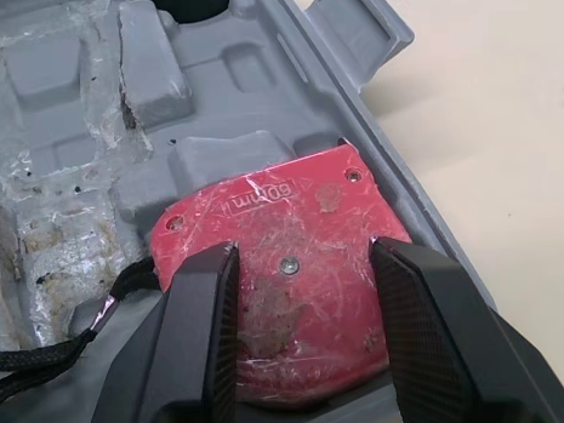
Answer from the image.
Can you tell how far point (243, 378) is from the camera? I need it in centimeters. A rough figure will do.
9 cm
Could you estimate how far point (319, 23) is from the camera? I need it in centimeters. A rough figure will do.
15 cm
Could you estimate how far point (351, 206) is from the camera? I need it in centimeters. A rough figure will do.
12 cm
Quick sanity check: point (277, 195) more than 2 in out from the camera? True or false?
True
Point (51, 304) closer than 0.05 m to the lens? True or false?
False
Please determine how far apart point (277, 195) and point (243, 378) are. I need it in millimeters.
45 mm
